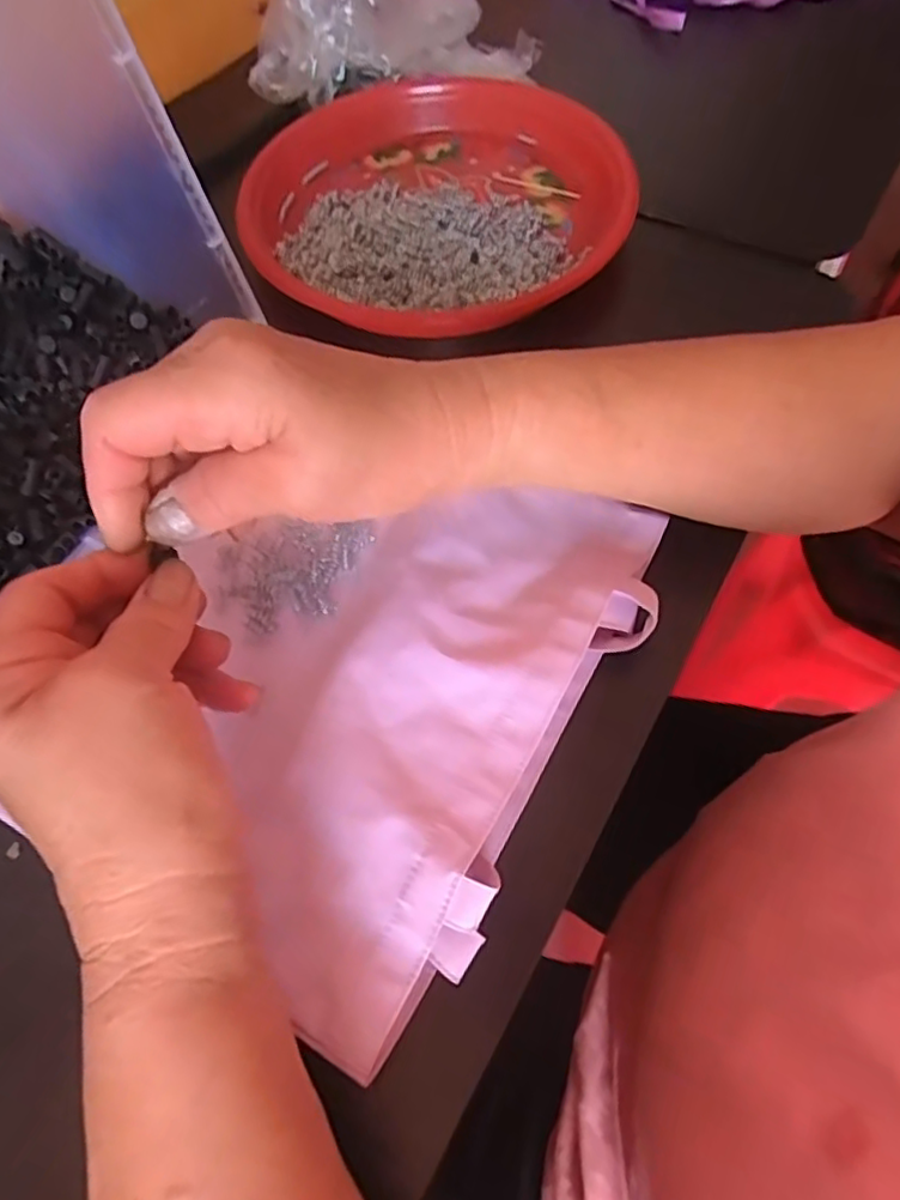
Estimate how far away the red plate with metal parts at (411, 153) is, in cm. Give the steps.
Edges: (234, 212), (638, 212)
Real size ≈ 25.3 cm
Apparent size = 638 - 234 = 404 px
Focal length ≈ 710 px
Distance = focal length × real size / apparent size = 710 × 25.3 / 404 = 44.5 cm
